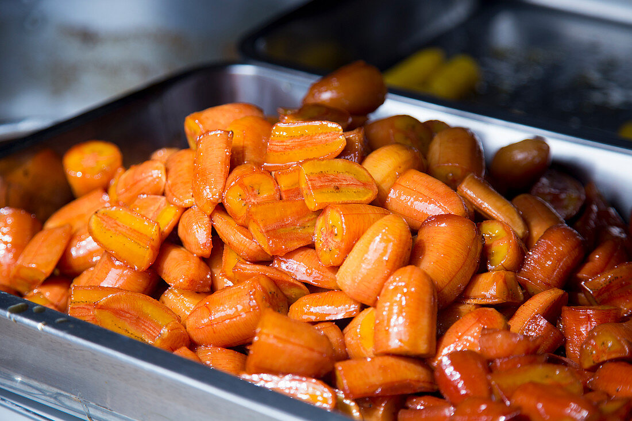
### What width must the gripper clear to close on the orange glazed food piece seen at 234,312 (millimeters)?
about 30 millimeters

### Give me the range from the camera to the orange glazed food piece seen at 234,312. Measure in millimeters.
about 446 millimeters

### longest dimension the orange glazed food piece seen at 234,312
Measure in millimeters.
about 50 millimeters

